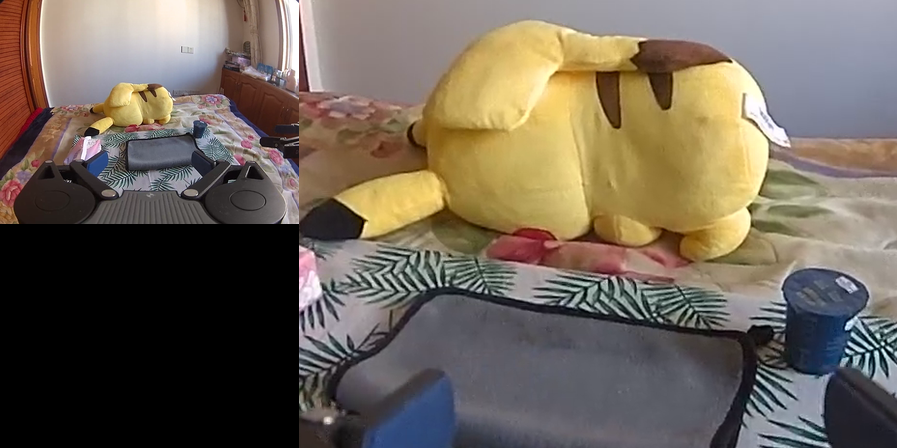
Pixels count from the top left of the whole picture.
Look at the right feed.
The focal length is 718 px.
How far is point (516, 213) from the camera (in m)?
0.726
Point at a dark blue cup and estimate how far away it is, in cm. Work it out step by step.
Location: (824, 319)
Opposite edges: (791, 367), (834, 271)
Apparent size = √((834 − 791)² + (367 − 271)²) = 105 px
Real size ≈ 8.0 cm
Depth = focal length × real size / apparent size = 718 × 8.0 / 105 = 54.7 cm
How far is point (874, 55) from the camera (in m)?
1.548
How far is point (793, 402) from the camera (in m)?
0.502
